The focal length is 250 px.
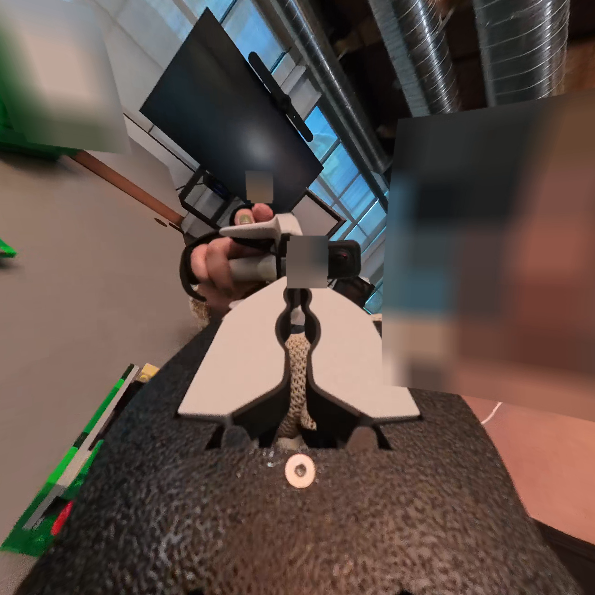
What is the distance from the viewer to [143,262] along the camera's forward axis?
418mm

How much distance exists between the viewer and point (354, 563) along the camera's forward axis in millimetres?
39

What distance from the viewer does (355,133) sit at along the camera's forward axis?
371.9cm

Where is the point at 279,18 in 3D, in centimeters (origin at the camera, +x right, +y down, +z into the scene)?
(-22.9, -345.5, 309.4)

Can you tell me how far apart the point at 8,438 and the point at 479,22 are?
9.280 feet

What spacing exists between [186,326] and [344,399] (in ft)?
1.10

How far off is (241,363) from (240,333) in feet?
0.05

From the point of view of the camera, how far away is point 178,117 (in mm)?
2234

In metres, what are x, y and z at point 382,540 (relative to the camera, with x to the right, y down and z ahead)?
(0.014, 0.040, 0.041)

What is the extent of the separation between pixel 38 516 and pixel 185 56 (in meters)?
2.95

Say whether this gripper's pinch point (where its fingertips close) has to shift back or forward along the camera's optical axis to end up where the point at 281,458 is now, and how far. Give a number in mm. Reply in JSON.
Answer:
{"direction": "back", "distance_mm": 93}

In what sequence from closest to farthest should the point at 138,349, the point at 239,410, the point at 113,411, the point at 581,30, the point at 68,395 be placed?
the point at 239,410 → the point at 113,411 → the point at 68,395 → the point at 138,349 → the point at 581,30

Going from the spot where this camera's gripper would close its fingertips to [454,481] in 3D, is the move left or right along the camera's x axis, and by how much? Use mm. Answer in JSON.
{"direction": "right", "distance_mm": 32}

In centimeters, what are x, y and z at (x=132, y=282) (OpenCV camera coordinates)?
(-23.3, -2.1, 35.2)

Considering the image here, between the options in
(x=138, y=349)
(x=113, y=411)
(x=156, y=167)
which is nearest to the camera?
(x=113, y=411)

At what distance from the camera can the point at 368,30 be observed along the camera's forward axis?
2.74 metres

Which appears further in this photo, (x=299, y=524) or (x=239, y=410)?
(x=239, y=410)

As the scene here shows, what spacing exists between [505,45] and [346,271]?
2.56 m

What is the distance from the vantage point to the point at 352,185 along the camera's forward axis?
16.175ft

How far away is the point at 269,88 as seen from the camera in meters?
2.35

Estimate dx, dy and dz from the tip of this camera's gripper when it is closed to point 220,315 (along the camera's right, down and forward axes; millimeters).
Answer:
(-91, 30, 147)

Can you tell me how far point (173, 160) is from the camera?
3.46 m

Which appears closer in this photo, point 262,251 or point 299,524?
point 299,524

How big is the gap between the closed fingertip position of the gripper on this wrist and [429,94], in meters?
3.14

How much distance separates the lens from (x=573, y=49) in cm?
194.8
